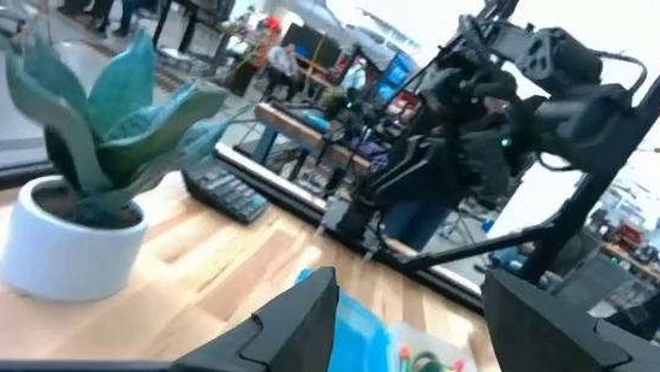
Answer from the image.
[request] Lateral shift needed to align the end effector with the pot at pixel [69, 260] in m? Round it. Use signs: + is right.
[reply] -0.27
[request] how far do the fingers have to go forward to get to the pot at pixel [69, 260]
In m, please. Round it.
[reply] 0.19
